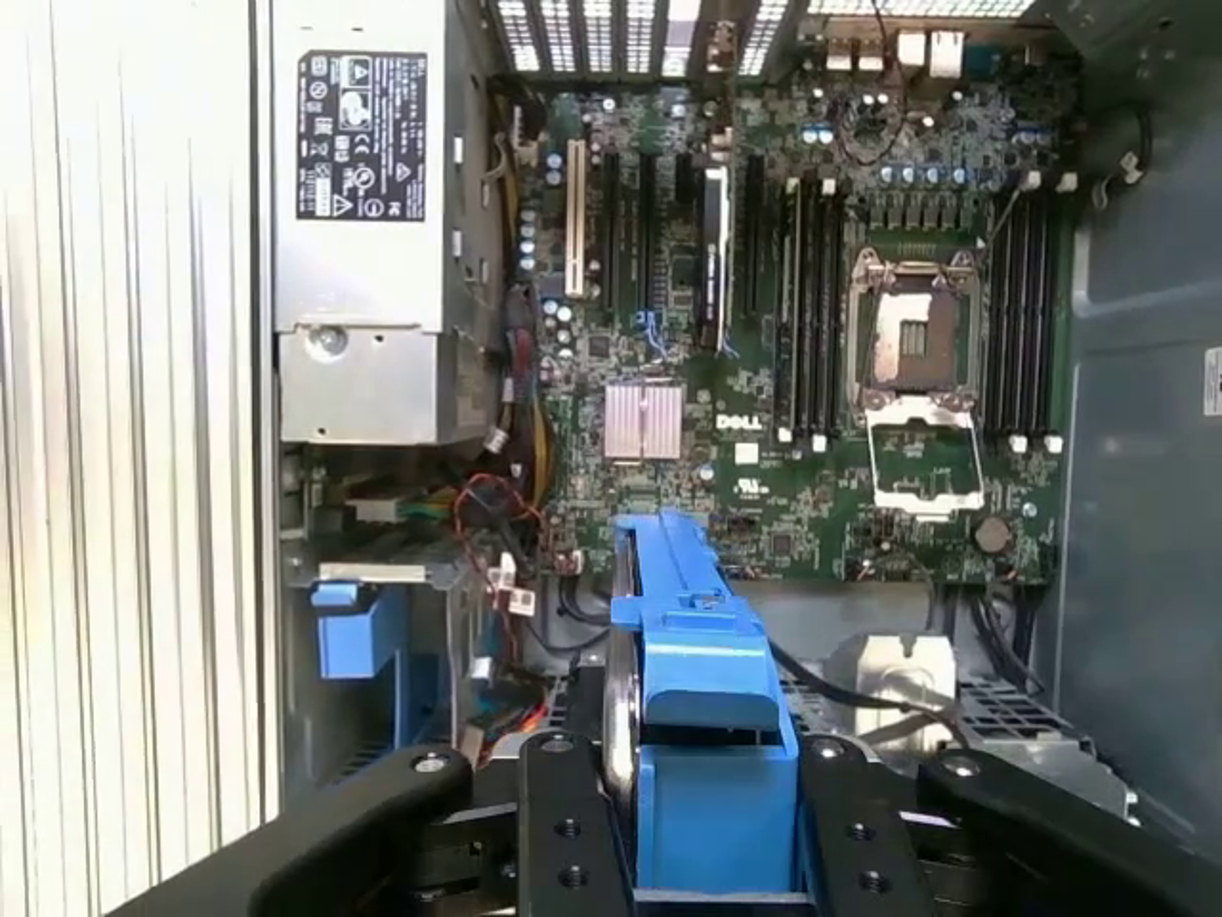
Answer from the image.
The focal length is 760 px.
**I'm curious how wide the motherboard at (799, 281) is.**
About 30.9 centimeters.

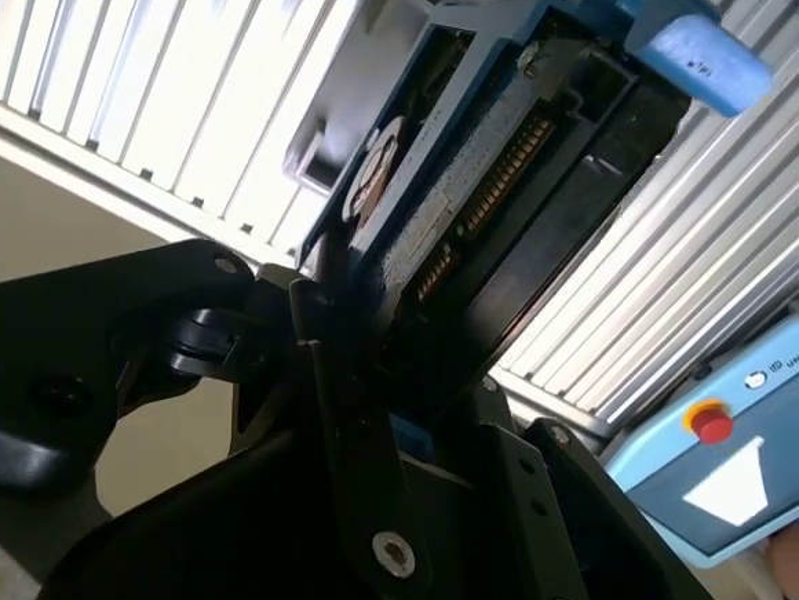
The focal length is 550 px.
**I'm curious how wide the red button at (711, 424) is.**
About 3.1 centimeters.

